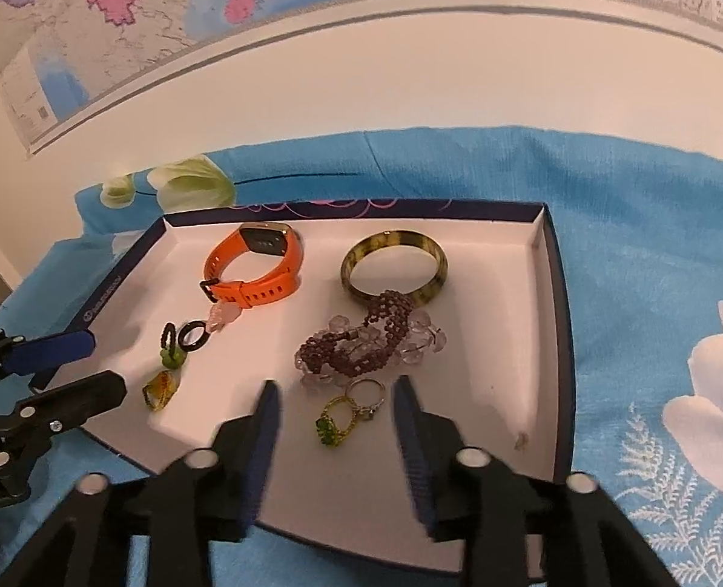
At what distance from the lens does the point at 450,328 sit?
182 millimetres

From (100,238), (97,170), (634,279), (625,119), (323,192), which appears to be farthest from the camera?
(97,170)

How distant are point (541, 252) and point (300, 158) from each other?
0.205 m

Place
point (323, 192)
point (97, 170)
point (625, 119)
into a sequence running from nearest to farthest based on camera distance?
1. point (625, 119)
2. point (323, 192)
3. point (97, 170)

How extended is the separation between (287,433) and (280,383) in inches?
1.13

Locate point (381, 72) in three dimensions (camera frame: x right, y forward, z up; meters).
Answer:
(0.017, 0.244, 0.165)

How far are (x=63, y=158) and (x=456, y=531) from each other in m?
0.634

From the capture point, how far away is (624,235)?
20.3 centimetres

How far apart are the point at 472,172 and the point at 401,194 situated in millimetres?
58

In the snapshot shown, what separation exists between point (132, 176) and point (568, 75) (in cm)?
46.0

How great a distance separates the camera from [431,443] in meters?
0.086

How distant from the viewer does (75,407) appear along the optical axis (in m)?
0.114

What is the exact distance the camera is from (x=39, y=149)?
15.82 inches

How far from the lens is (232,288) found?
0.691ft

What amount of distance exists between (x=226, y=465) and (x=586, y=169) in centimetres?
27.3

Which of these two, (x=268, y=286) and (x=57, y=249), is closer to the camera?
(x=268, y=286)

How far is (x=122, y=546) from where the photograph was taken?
0.172 ft

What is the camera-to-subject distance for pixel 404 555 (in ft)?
0.367

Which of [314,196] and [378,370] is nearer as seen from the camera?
[378,370]

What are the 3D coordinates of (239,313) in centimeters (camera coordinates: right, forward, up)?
(-7.4, 21.8, -1.2)

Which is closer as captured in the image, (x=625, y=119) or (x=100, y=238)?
(x=625, y=119)

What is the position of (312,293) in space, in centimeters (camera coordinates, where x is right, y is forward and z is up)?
(-2.9, 21.9, 0.0)

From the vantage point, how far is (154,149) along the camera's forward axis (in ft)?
1.158
